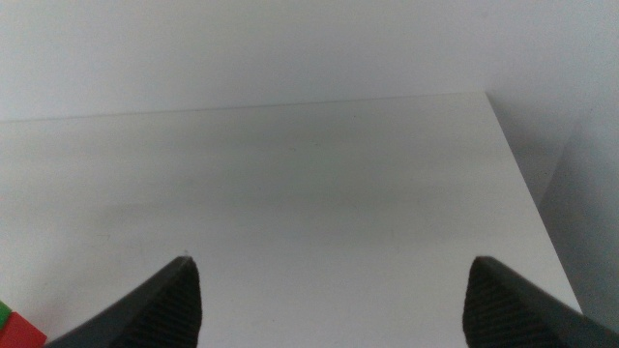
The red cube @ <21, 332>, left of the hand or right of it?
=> left
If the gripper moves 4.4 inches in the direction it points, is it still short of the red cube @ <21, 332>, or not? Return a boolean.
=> True
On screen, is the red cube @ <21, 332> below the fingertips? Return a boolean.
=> True
